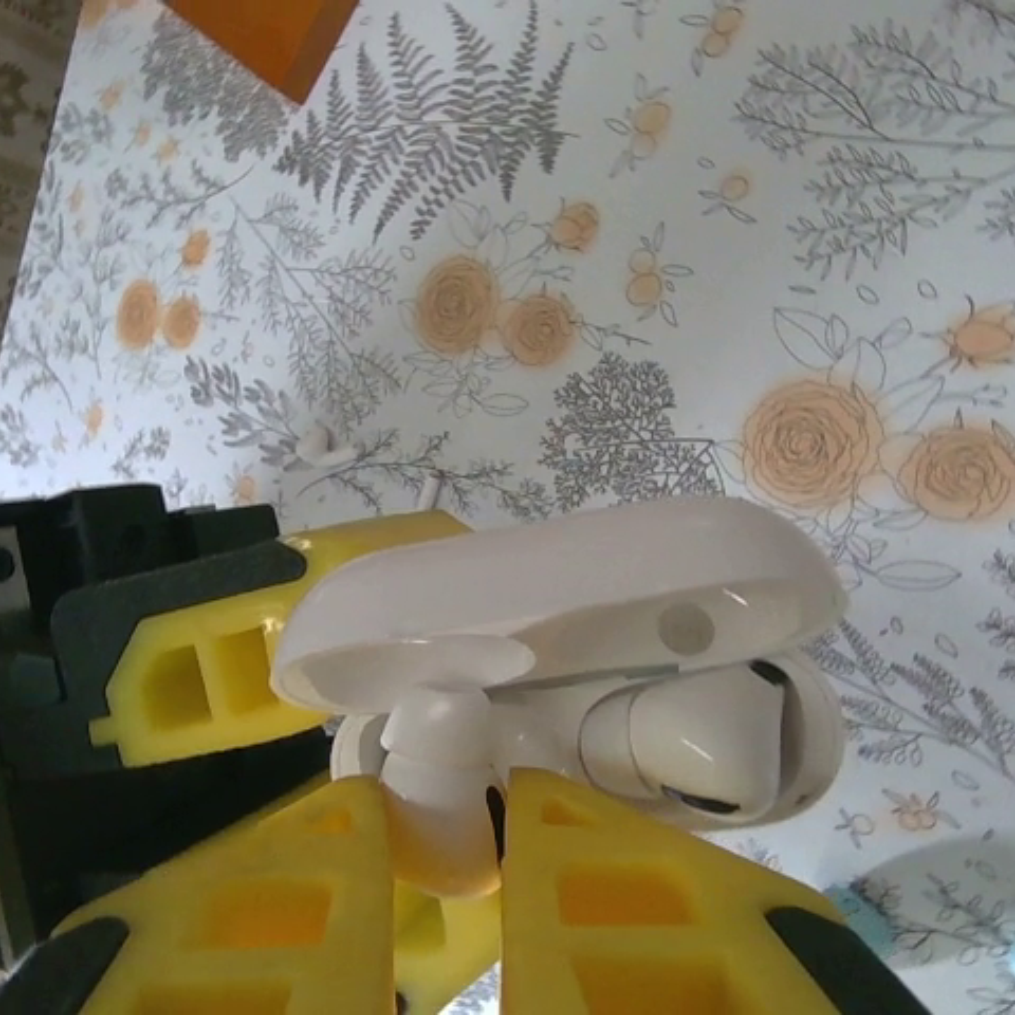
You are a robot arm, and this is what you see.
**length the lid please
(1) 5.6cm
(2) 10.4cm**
1

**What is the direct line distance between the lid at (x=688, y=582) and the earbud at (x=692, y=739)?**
2.0cm

